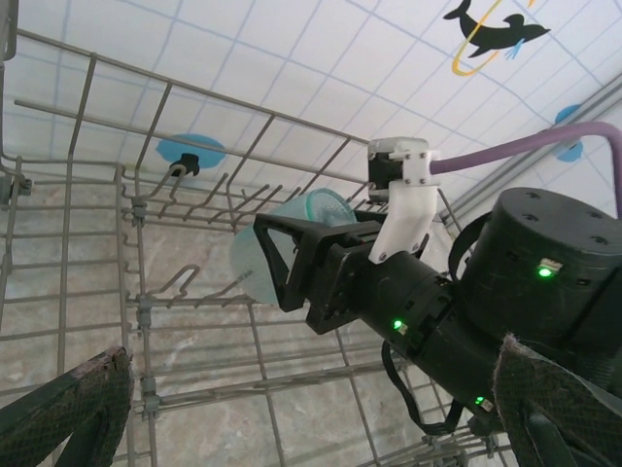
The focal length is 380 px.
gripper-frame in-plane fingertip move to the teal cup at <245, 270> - 5.8 cm left, then 10.6 cm down
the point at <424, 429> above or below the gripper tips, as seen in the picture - below
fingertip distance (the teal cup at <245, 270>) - 24.2 cm
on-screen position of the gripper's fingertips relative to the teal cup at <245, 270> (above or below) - below
